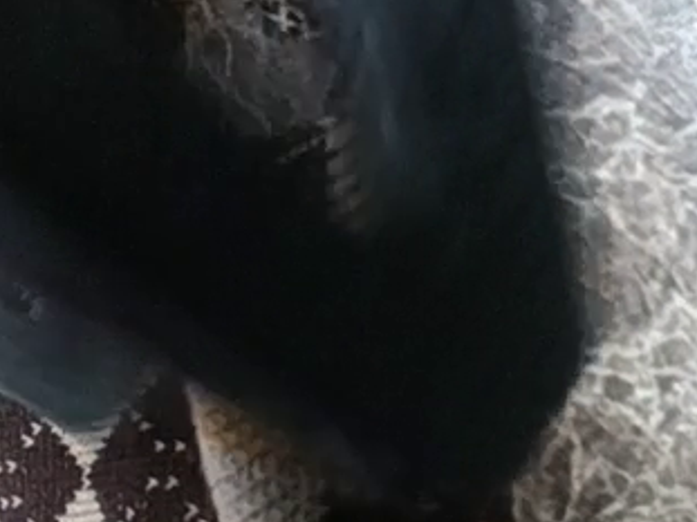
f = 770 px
Distance of the spot at (608,110) from the lens?
(A) 0.087 m
(B) 0.174 m
(C) 0.123 m

A

Would you say the spot at (63,437) lies more than 0.2 m from where the camera is?
(A) Yes
(B) No

B

I'd like to know the distance between the spot at (72,437) and the spot at (608,110).
(A) 0.052 m
(B) 0.083 m
(C) 0.033 m

B

How far apart, point to point, are the spot at (270,39) and the spot at (552,458)?
(A) 0.015 m
(B) 0.031 m
(C) 0.138 m
(D) 0.066 m

D

